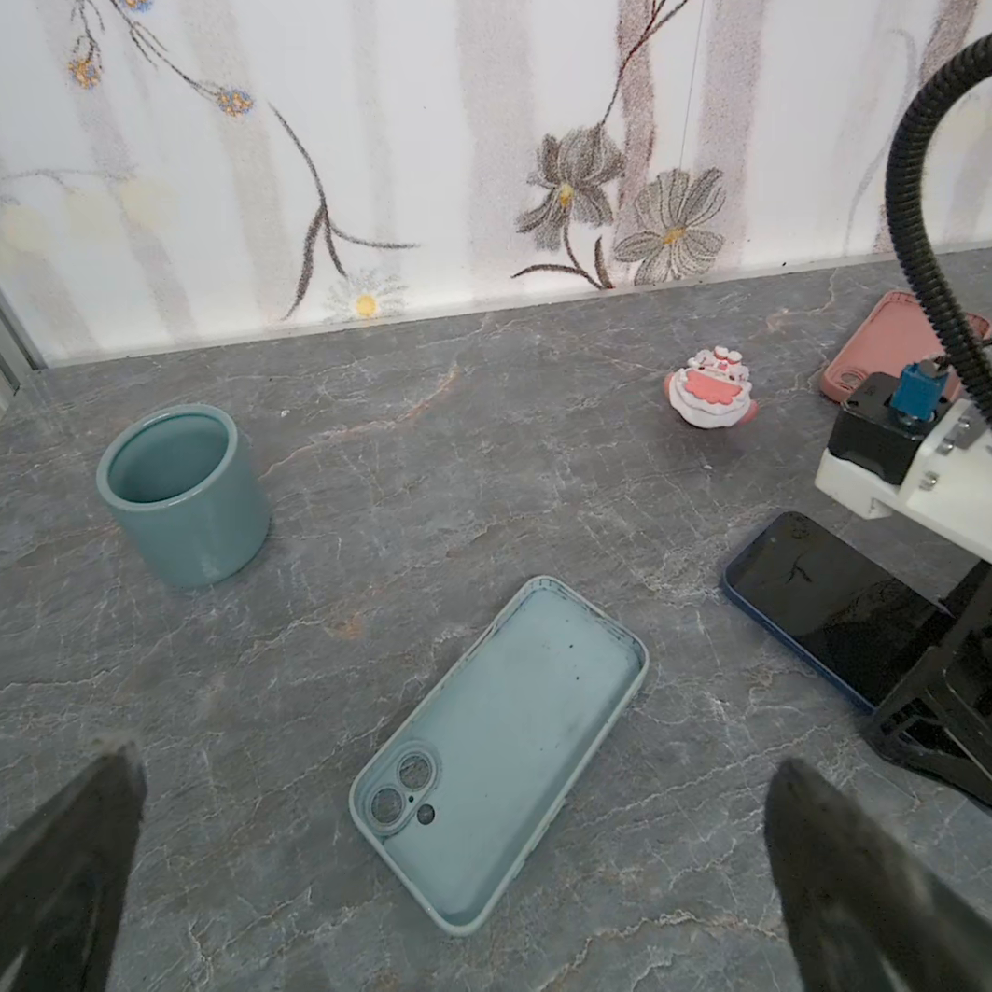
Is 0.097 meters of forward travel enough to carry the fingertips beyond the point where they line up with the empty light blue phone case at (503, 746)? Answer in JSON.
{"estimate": false}
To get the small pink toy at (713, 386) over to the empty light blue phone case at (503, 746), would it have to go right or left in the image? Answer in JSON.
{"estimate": "left"}
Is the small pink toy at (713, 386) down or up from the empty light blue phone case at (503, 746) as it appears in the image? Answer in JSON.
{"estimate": "up"}
